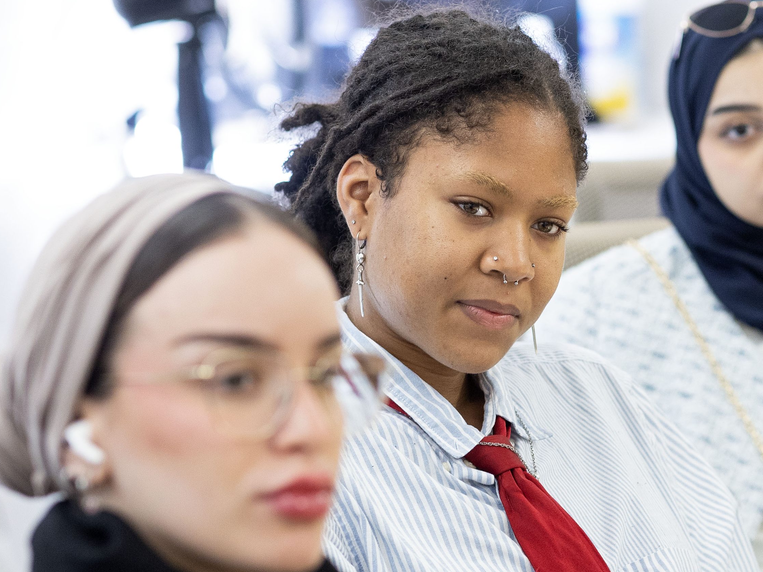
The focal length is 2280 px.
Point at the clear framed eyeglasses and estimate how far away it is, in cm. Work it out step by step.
Position in the image: (272, 387)
Edge pixels: (118, 384), (380, 393)
Size in the image = √((380 - 118)² + (393 - 384)²) = 262 px
Real size ≈ 15.0 cm
Depth = focal length · real size / size in the image = 2280 · 15.0 / 262 = 130.5 cm
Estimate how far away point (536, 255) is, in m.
1.686
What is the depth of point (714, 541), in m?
1.791
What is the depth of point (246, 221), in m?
1.326
